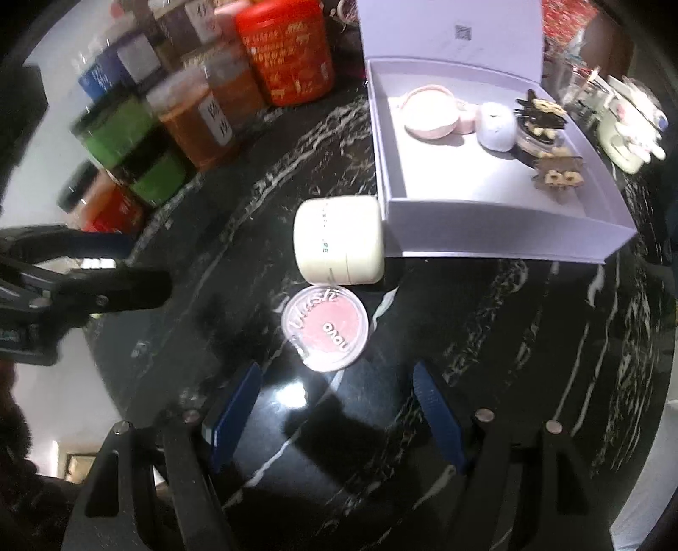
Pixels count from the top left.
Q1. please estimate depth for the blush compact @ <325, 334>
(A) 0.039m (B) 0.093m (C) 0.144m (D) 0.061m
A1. C

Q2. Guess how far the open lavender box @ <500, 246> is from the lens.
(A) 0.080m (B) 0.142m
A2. B

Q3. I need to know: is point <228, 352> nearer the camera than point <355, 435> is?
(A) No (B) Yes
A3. A

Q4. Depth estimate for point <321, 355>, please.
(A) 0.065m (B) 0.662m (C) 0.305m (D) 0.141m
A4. D

